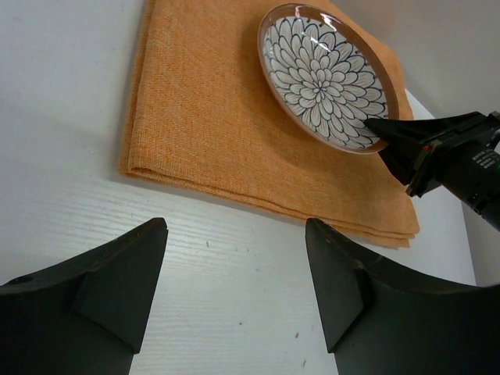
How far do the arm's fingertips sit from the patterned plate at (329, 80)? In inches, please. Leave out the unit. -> 12.6
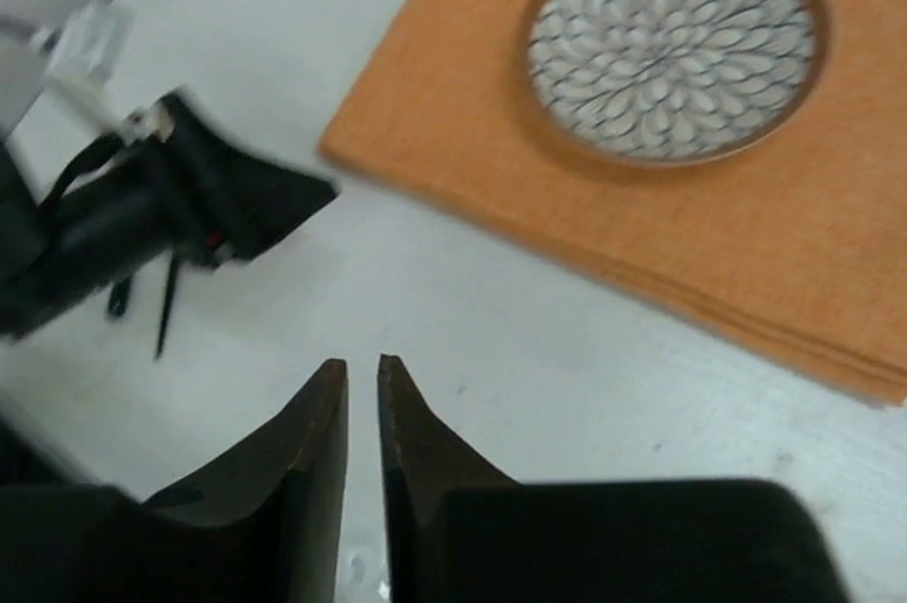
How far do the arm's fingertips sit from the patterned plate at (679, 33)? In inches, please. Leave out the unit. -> 17.4
